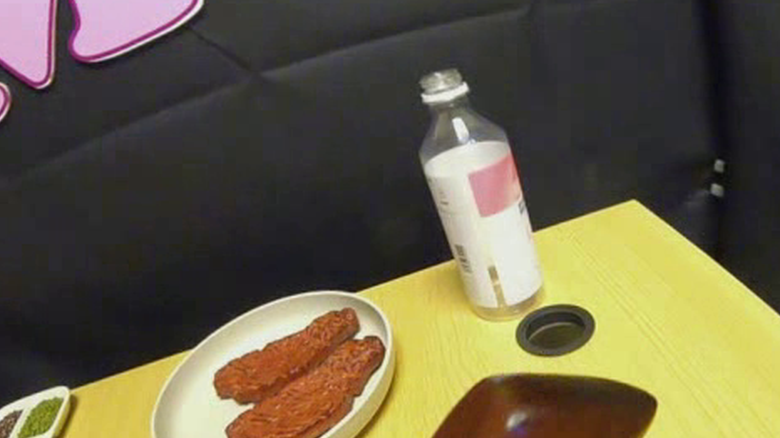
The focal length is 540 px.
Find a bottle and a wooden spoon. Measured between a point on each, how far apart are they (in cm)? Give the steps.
Bottle: at (471, 178), depth ≈ 32.5 cm
Wooden spoon: at (538, 432), depth ≈ 6.9 cm
Offset across the image ≈ 10.7 cm
Depth offset = 32.5 − 6.9 = 25.6 cm
Straight-line distance = √(offset across the image² + depth offset²) = √(10.7² + 25.6²) = 27.7 cm
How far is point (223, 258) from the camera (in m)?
0.564
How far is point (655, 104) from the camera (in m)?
0.588
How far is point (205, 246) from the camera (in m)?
0.552
